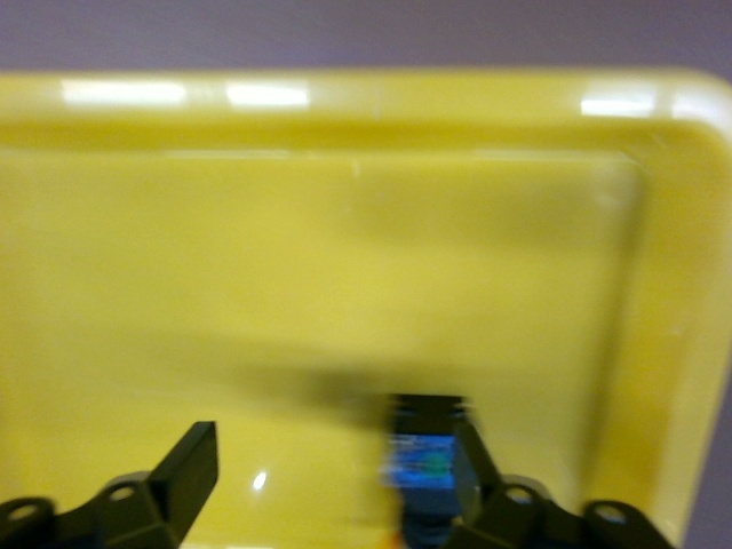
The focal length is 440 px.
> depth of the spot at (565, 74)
15.4 centimeters.
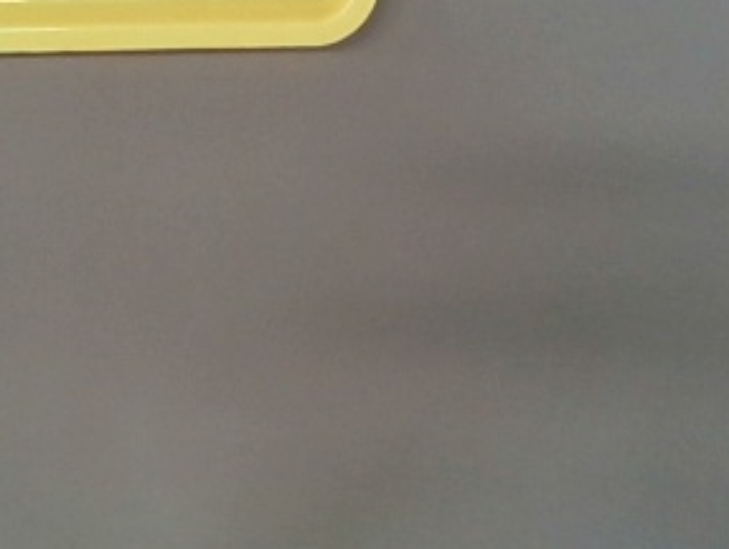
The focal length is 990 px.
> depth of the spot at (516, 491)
71.3 centimeters.
